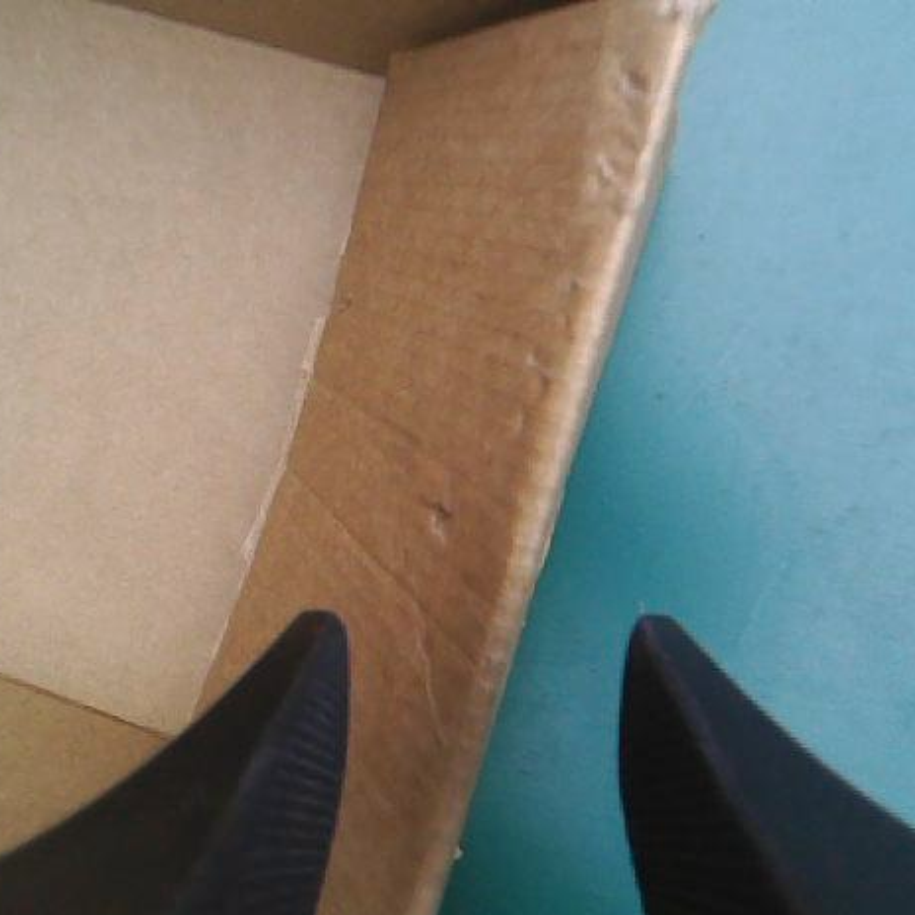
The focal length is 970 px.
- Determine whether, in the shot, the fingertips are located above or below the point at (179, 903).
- Above
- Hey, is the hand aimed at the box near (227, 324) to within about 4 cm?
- No
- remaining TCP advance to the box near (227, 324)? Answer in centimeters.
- 13.7 cm
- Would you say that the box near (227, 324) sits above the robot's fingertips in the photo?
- Yes
